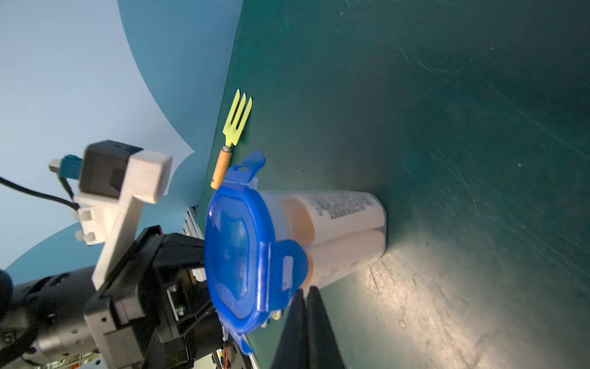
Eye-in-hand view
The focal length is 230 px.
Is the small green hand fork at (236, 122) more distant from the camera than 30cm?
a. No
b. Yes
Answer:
b
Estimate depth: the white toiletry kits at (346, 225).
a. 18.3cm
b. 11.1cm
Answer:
a
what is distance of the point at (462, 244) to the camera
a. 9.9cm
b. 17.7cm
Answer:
b
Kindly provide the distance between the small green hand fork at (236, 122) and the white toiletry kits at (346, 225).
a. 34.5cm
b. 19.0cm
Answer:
a
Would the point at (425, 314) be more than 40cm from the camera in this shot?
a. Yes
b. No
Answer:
b
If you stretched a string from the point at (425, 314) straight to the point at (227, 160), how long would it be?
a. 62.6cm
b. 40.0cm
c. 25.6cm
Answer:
b
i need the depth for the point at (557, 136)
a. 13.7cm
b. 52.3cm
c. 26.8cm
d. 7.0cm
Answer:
a
